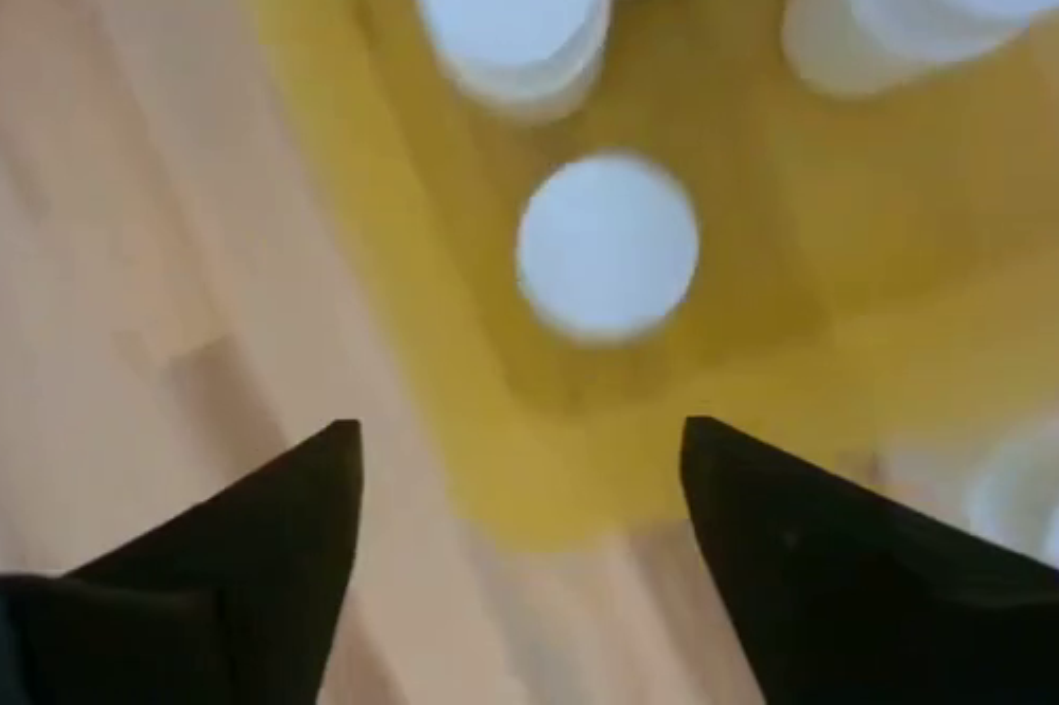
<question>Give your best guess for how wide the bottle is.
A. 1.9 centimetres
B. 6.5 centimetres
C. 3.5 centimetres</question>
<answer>C</answer>
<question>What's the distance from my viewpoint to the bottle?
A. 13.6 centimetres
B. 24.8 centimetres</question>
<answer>A</answer>
